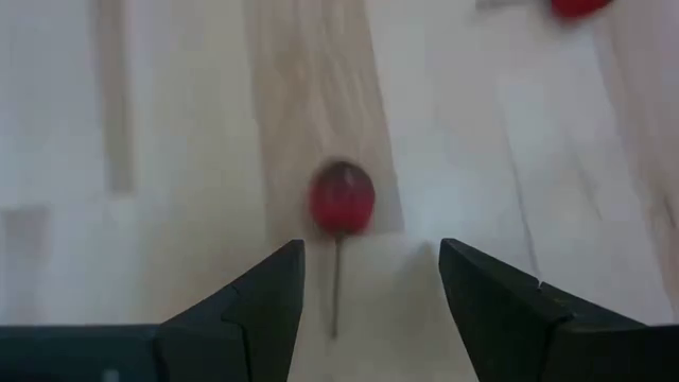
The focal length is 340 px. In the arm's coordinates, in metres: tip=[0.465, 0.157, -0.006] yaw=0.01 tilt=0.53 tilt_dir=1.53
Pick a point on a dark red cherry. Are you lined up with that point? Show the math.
Dark red cherry: at (342, 198)
Going straight down, the gripper lands at: (372, 251)
Gap right in the image ≈ -0.010 m
Gap up in the image ≈ 0.017 m
Image right, in the arm's axes = (cos(yaw), sin(yaw)) = (cos(0.01), sin(0.01)) = (1.000, 0.010)
Image up, in the arm's axes = (-sin(yaw), cos(yaw)) = (-0.010, 1.000)
Move = gap right * image right + gap up * image up = -0.010 * (1.000, 0.010) + 0.017 * (-0.010, 1.000) = (-0.010, 0.017) m
Target = tip + move = (0.465, 0.157) + (-0.010, 0.017) = (0.455, 0.174) m
Length of the move = sqrt((-0.010)^2 + 0.017^2) = 0.01972 m
Lined up (within 0.02 m)? 0.01972 < 0.02, so yes
